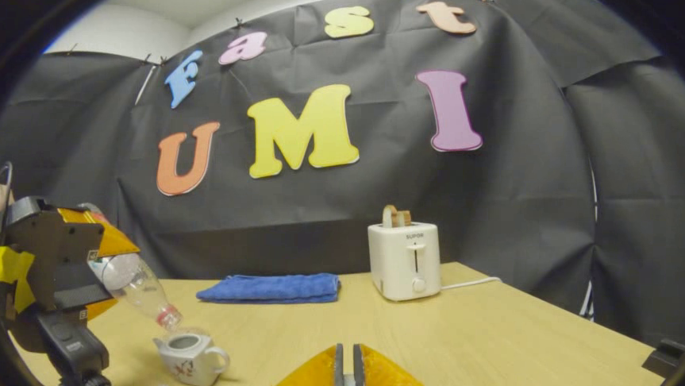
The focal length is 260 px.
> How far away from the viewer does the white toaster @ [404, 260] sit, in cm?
It's about 46.0 centimeters away.
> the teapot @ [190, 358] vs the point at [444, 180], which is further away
The point at [444, 180] sits farther back.
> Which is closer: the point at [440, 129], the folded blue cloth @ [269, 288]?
The folded blue cloth @ [269, 288], by the look of it.
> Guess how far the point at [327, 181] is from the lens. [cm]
Looks like 75.8 centimeters.
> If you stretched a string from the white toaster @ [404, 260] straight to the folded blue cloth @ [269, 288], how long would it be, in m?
Best guess: 0.320 meters.
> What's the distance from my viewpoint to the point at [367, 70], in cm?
Estimated at 79.3 centimeters.
